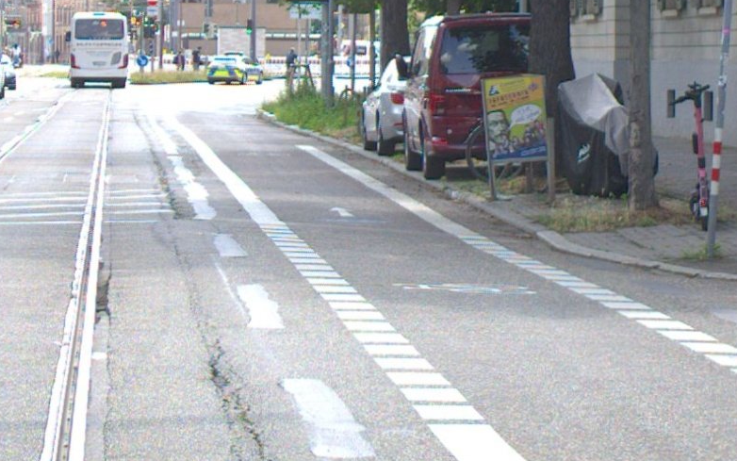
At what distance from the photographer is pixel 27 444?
40.8 feet

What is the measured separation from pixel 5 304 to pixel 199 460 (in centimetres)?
718

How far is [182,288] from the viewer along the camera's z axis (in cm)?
2039

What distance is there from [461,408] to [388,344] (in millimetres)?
2963

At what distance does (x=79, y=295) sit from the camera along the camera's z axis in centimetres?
1989

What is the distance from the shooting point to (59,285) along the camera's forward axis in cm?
2074

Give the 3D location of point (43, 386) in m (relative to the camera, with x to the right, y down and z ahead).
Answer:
(-1.45, 0.70, 14.46)

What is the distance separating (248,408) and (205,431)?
0.83 metres

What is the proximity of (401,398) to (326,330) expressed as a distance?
10.9ft

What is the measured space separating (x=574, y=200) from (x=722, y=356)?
664 inches

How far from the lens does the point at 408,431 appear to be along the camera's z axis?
13.0 meters

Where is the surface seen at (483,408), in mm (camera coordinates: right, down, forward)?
(488, 754, 13858)

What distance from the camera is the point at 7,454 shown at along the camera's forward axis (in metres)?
12.1

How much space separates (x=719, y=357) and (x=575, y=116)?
17.7m

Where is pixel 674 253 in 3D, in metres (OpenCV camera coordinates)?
(2.49, 0.18, 26.57)

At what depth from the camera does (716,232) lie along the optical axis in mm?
28156

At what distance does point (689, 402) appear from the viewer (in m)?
14.4

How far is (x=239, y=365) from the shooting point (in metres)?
15.7
